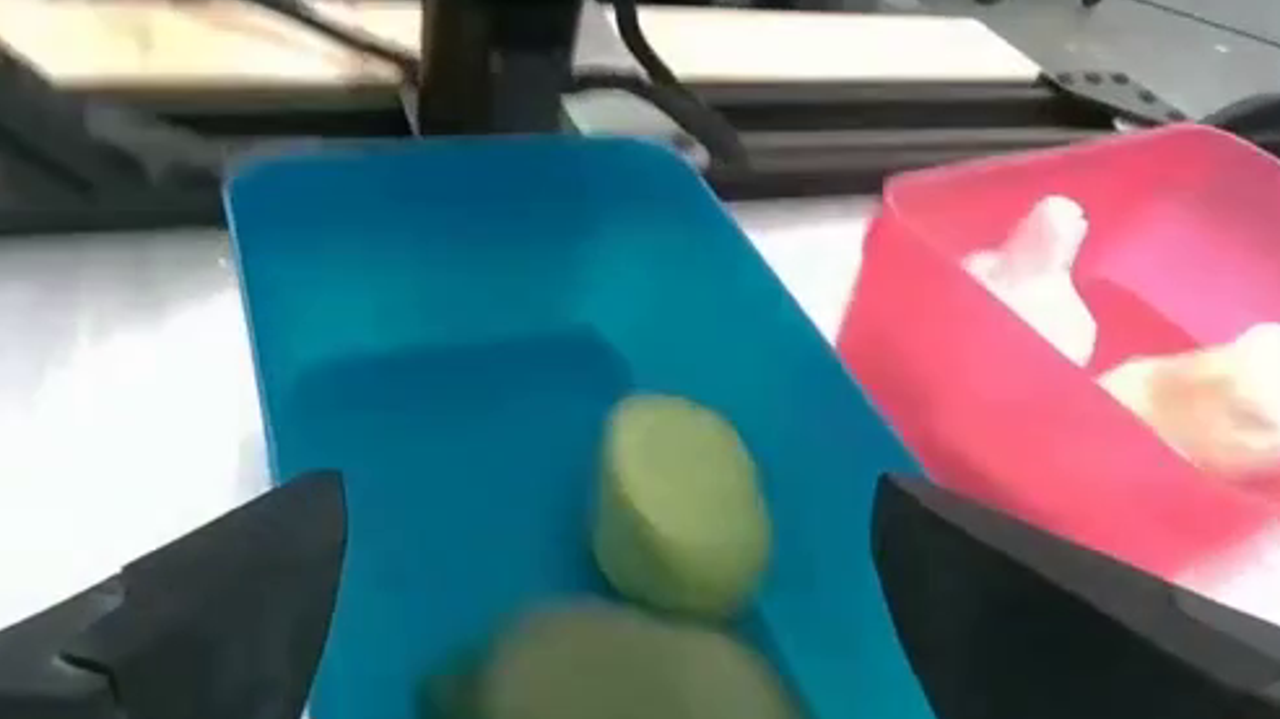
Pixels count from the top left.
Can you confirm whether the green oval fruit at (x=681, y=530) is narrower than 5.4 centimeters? yep
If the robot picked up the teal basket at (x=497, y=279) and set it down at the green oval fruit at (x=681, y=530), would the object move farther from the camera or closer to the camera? closer
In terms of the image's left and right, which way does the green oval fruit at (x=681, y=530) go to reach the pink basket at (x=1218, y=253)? right
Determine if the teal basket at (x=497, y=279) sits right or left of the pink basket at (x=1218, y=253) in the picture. left
